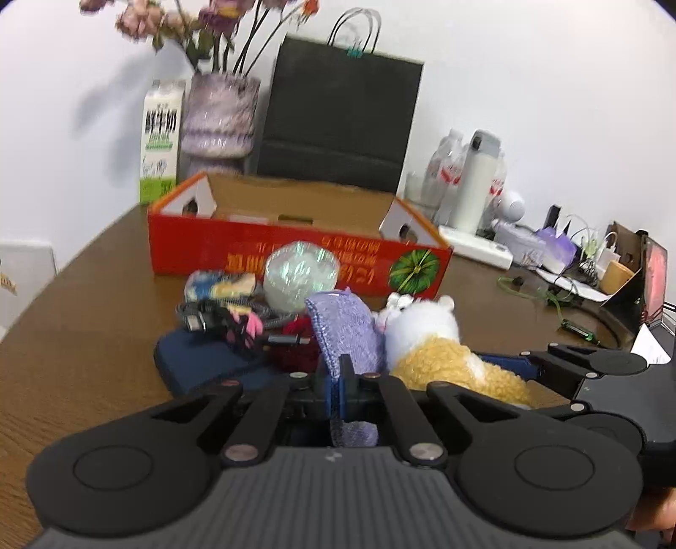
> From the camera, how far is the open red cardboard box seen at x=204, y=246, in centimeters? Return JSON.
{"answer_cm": 29.4}
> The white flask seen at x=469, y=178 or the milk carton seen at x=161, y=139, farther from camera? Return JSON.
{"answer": "white flask"}
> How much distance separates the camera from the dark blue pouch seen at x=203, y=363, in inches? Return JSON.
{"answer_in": 6.9}
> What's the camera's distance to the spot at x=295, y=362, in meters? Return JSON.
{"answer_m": 0.196}
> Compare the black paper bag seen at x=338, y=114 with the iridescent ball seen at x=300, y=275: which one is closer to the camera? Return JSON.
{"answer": "iridescent ball"}
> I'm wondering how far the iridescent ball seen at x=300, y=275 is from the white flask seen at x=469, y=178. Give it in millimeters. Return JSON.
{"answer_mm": 456}
